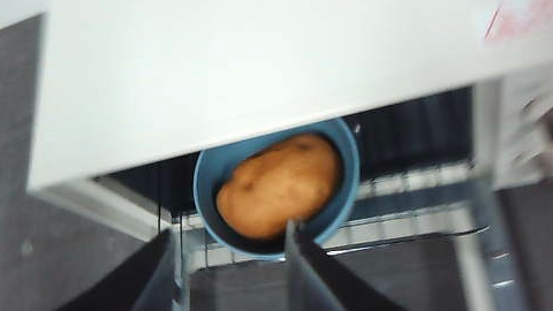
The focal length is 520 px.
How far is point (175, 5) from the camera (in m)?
0.356
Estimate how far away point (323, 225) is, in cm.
33.9
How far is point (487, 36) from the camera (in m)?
0.262
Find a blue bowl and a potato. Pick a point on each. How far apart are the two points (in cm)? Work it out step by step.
Blue bowl: at (218, 161), depth: about 37.9 cm
Potato: at (281, 184), depth: about 34.6 cm
Difference across the image: about 4.6 cm
Depth difference = 37.9 - 34.6 = 3.3 cm
Distance = sqrt(difference across the image^2 + depth difference^2) = sqrt(4.6^2 + 3.3^2) = 5.7 cm
